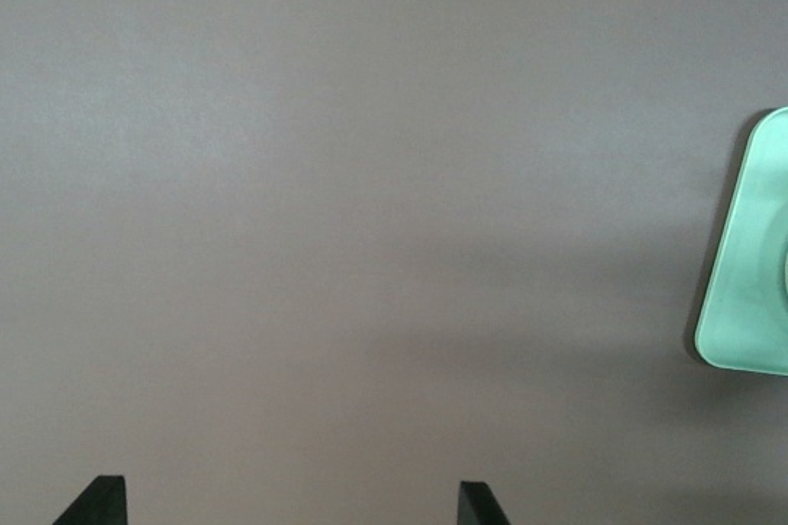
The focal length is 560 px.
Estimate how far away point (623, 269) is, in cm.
58.2
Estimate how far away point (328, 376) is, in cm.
60.4
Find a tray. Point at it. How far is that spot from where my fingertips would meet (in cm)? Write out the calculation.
Where the fingertips would meet: at (292, 513), depth ~ 16.4 cm
Tray: at (745, 267), depth ~ 57.7 cm
Forward = object depth - fingertip depth = 57.7 - 16.4 = 41.3 cm
Right of the fingertips ~ 44.2 cm
Down from the fingertips ~ -9.7 cm
Total distance = sqrt(forward**2 + right**2 + down**2) = sqrt(41.3**2 + 44.2**2 + (-9.7)**2) = 61.3 cm
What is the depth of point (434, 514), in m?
0.637
